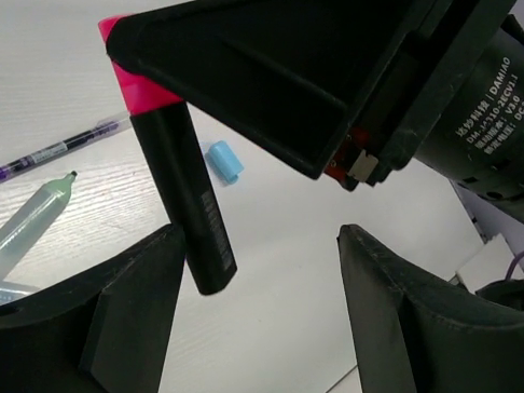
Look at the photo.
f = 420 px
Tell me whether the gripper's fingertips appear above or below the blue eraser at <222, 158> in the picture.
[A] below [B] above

A

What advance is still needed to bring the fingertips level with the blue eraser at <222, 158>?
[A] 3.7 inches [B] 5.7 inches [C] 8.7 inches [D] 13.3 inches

C

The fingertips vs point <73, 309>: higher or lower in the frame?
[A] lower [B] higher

B

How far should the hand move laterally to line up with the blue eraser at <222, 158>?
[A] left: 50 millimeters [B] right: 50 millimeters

A

